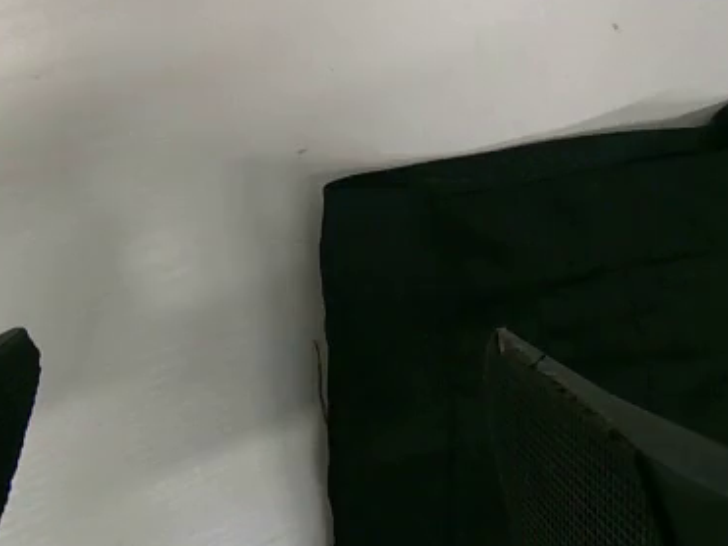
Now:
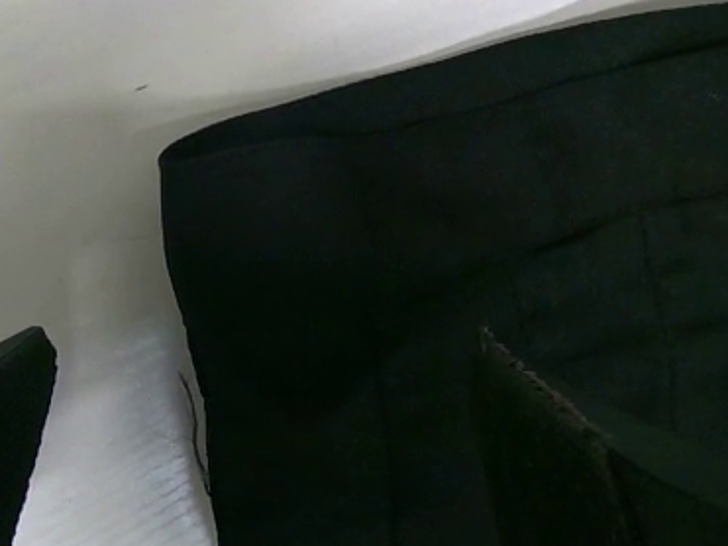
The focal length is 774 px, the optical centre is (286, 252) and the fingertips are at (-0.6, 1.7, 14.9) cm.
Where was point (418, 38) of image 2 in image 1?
[476, 135]
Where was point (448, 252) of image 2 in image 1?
[493, 280]
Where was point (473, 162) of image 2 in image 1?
[510, 221]
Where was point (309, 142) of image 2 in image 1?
[403, 197]
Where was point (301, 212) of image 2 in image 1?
[400, 240]
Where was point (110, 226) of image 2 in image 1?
[285, 233]
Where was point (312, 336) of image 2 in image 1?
[403, 325]
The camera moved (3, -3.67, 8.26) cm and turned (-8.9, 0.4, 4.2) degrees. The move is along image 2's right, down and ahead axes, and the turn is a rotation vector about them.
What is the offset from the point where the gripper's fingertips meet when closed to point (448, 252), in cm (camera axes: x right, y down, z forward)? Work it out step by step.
Match in image 1: (493, 280)
Lens distortion: small
With the camera's turn undone = (493, 280) rotated by (8.9, -0.4, -4.2) degrees = (486, 144)
Disparity in y = 144 − 252 = -108 px
Pixels from centre = 144 − 252 = -108 px
Depth = (focal length × move down − pixels from centre × move ahead) ÷ disparity = (774 × (-3.67) − (-108) × 8.26) ÷ (-108) = (-2840.58 − (-892.08)) ÷ (-108) = -1948.5 ÷ (-108) = 18.0 cm
Right of the camera = (x − centre x) × depth ÷ focal length = (448 − 286) × 18.0 ÷ 774 = 3.8 cm
Down from the camera = (y − centre y) × depth ÷ focal length = (252 − 252) × 18.0 ÷ 774 = 0.0 cm
From the fingertips = (right, down, depth) − fingertips = (3.8, 0.0, 18.0) − (-0.6, 1.7, 14.9) = (4.4, -1.7, 3.1) cm
Would the fingertips close on that exact spot? no
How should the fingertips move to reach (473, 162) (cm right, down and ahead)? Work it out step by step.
Match in image 1: (510, 221)
Lens distortion: small
With the camera's turn undone = (510, 221) rotated by (8.9, -0.4, -4.2) degrees = (501, 83)
Disparity in y = 83 − 162 = -79 px
Pixels from centre = 83 − 252 = -169 px
Depth = (focal length × move down − pixels from centre × move ahead) ÷ disparity = (774 × (-3.67) − (-169) × 8.26) ÷ (-79) = (-2840.58 − (-1395.94)) ÷ (-79) = -1444.64 ÷ (-79) = 18.3 cm
Right of the camera = (x − centre x) × depth ÷ focal length = (473 − 286) × 18.3 ÷ 774 = 4.4 cm
Down from the camera = (y − centre y) × depth ÷ focal length = (162 − 252) × 18.3 ÷ 774 = -2.1 cm
From the fingertips = (right, down, depth) − fingertips = (4.4, -2.1, 18.3) − (-0.6, 1.7, 14.9) = (5.0, -3.8, 3.4) cm
Would the fingertips close on that exact spot? no
